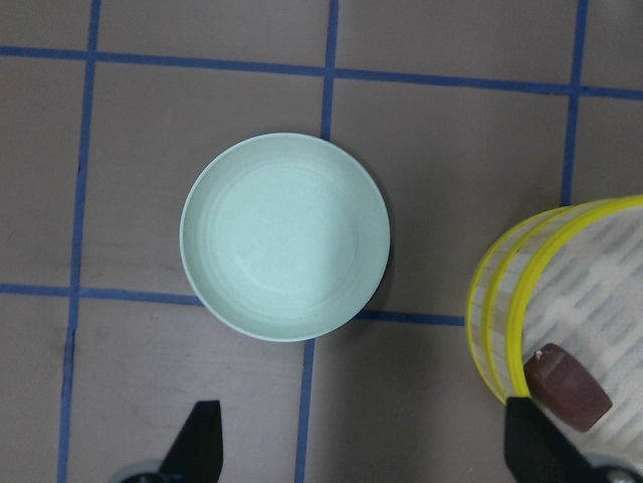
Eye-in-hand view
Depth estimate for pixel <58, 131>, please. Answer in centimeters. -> About 47.1 centimeters from the camera.
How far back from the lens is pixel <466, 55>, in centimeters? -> It's roughly 46.5 centimeters from the lens.
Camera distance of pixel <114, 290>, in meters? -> Somewhere near 0.470 meters.
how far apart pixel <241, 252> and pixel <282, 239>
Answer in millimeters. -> Somewhere around 43 millimeters.
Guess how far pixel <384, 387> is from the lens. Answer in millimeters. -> Around 465 millimeters.
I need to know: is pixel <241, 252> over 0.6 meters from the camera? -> Nope
